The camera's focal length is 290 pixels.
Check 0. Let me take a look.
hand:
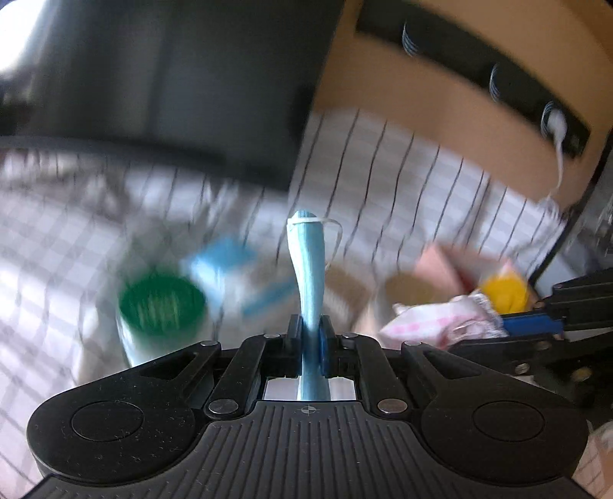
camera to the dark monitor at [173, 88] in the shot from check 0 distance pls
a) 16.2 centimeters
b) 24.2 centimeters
b
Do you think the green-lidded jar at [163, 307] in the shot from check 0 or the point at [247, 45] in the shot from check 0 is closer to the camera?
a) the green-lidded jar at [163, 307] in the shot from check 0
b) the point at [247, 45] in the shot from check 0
a
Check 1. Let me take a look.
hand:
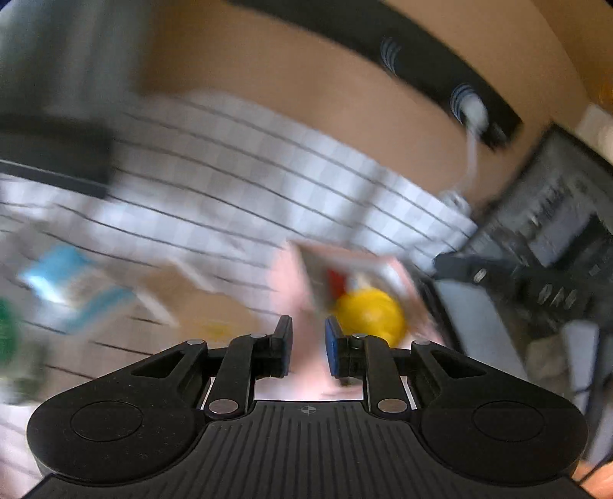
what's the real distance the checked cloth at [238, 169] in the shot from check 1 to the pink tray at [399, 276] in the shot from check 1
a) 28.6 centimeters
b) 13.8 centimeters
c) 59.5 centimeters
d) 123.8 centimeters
a
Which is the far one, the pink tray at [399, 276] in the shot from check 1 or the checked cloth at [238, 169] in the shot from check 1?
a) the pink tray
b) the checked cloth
a
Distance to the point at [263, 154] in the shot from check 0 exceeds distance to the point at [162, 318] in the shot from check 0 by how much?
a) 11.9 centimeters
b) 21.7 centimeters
a
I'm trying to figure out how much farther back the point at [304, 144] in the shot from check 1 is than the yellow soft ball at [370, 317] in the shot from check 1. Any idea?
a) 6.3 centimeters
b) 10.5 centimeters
a
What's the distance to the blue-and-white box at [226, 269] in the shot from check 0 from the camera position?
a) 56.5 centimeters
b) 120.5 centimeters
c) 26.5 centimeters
c
